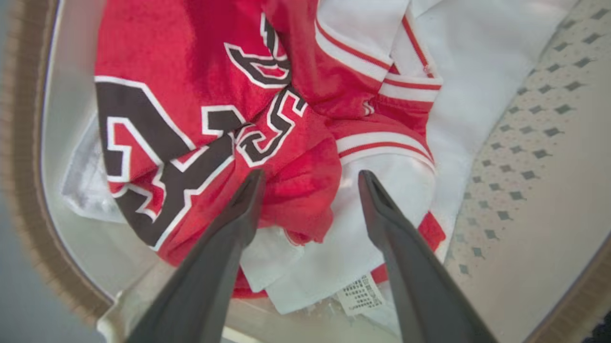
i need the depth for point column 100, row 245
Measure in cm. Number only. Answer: 11.6
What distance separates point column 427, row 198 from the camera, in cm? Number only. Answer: 12.9
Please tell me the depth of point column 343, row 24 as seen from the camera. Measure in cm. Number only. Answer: 13.7
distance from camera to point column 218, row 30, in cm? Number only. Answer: 12.4
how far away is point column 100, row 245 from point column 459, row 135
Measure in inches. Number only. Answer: 9.1
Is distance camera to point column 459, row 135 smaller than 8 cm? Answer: No.
